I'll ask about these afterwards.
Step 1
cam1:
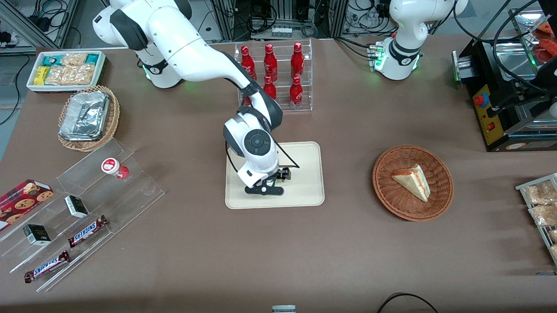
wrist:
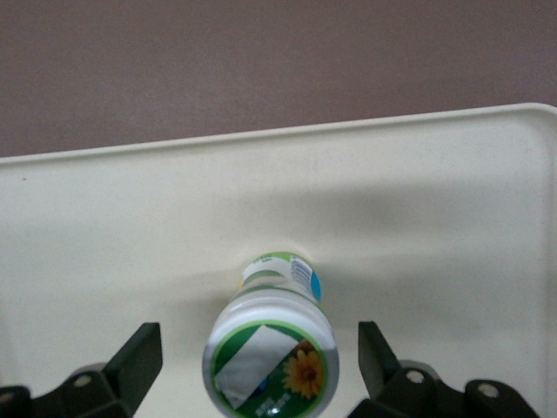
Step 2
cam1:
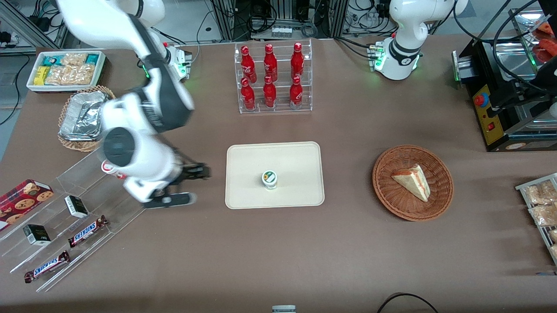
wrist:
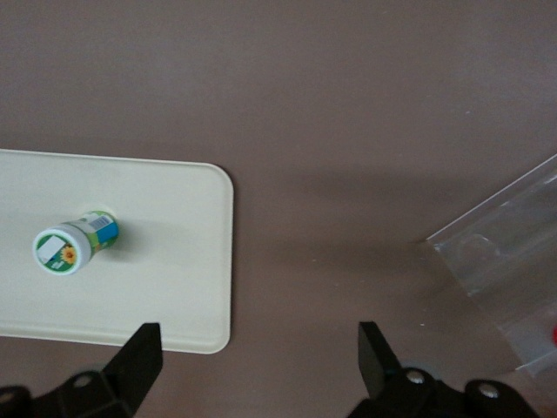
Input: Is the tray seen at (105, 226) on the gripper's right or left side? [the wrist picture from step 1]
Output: The answer is left.
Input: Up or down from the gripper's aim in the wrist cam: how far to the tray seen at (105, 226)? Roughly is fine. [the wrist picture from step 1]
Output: Shift 3 cm up to line up.
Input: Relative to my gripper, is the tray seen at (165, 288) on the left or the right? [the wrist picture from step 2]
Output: Left, I think.
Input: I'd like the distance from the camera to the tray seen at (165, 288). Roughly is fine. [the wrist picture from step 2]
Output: 46 cm or so.
